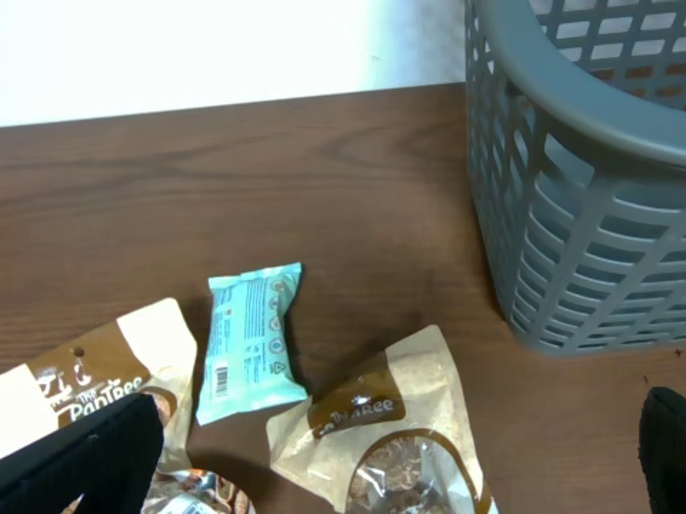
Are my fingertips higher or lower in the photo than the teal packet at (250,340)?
lower
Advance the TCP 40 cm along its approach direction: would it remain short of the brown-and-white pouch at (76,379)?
nope
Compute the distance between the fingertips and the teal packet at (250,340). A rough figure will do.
29 cm
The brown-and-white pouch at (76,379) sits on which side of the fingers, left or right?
left
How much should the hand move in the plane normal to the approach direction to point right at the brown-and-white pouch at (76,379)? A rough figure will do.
left 23 cm and down 16 cm
